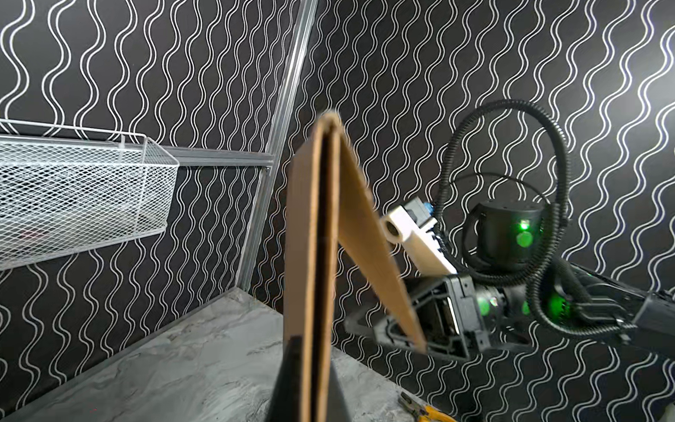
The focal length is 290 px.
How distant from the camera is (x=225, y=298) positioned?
0.843m

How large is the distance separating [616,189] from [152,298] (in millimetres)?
983

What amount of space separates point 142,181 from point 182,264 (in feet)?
1.254

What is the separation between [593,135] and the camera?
60.3cm

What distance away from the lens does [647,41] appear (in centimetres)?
55.5

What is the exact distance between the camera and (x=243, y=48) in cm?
64.7

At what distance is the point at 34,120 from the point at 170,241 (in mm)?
343

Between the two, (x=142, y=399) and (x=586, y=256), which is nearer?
(x=142, y=399)

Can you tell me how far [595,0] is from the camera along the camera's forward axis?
1.861ft

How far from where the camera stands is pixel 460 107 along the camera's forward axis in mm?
681

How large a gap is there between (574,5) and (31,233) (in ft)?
3.026

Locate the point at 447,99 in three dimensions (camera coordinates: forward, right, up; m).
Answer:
(0.689, 0.253, 0.247)

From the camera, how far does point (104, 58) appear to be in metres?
0.397

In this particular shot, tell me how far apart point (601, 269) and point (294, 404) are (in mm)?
776

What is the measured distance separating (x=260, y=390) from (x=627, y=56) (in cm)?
93.0

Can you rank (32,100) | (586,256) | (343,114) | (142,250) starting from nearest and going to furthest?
1. (32,100)
2. (142,250)
3. (586,256)
4. (343,114)

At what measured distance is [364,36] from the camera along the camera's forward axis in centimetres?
74.6

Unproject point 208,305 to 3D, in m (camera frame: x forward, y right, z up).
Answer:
(0.793, -0.363, -0.244)

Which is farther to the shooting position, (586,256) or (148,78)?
(586,256)

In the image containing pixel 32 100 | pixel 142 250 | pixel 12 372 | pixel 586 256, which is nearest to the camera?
pixel 32 100

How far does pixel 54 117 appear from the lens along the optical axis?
0.362 metres

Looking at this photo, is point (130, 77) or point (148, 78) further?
point (148, 78)

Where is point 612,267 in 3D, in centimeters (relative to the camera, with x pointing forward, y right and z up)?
(62.6, 53.2, -10.0)
